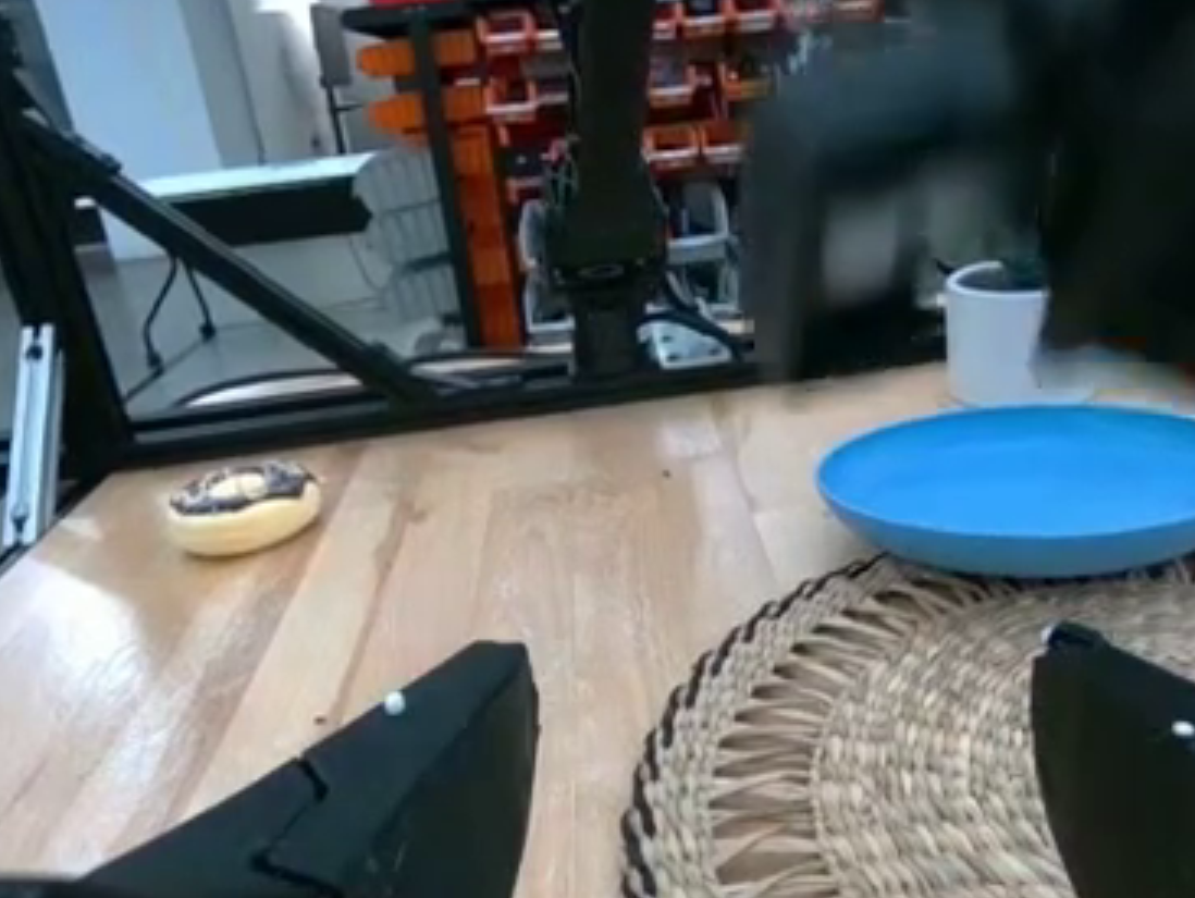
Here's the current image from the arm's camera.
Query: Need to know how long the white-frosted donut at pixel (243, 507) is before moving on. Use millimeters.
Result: Around 79 millimeters, longest side.
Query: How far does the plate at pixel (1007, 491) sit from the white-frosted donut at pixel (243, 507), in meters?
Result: That's roughly 0.403 meters.
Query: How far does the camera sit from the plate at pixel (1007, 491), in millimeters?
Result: I'd estimate 517 millimeters.
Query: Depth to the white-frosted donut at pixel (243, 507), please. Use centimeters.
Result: The white-frosted donut at pixel (243, 507) sits about 57.7 centimeters away.
